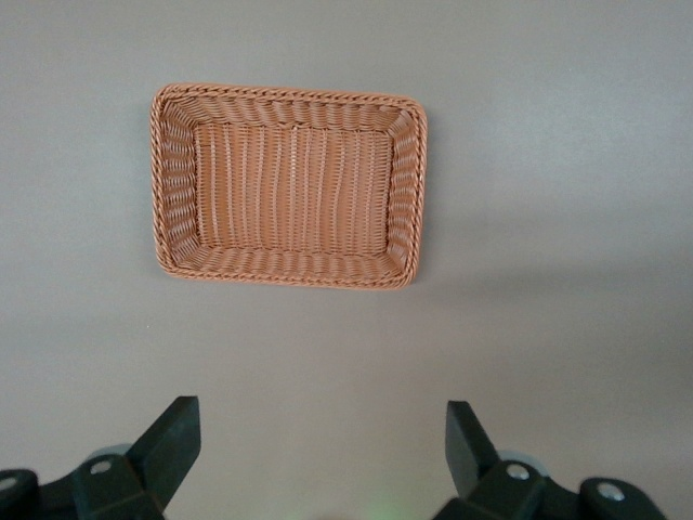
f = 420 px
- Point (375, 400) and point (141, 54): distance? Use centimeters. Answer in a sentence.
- In the real scene, point (375, 400) and point (141, 54) are separated by 59.5 centimeters, point to point.
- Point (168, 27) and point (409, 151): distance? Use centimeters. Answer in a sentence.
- In the real scene, point (168, 27) and point (409, 151) are separated by 36.2 centimeters, point to point.
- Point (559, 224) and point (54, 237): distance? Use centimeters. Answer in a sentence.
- In the real scene, point (559, 224) and point (54, 237) are separated by 73.2 centimeters, point to point.
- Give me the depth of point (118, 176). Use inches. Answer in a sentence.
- From where the picture was taken, point (118, 176) is about 23.2 inches away.
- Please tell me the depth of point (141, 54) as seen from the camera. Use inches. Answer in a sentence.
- The distance from the camera to point (141, 54) is 22.1 inches.
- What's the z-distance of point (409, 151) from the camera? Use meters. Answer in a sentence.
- The depth of point (409, 151) is 0.546 meters.
